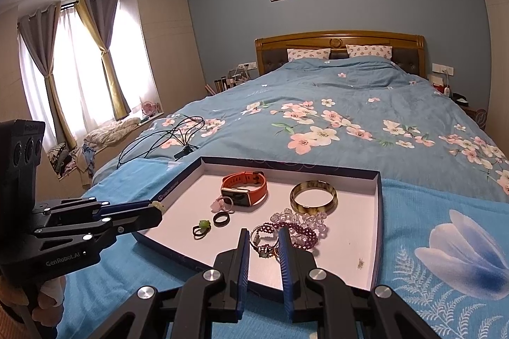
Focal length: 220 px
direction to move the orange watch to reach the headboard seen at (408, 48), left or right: right
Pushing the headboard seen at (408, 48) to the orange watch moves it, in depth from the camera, closer
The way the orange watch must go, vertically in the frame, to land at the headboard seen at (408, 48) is up.
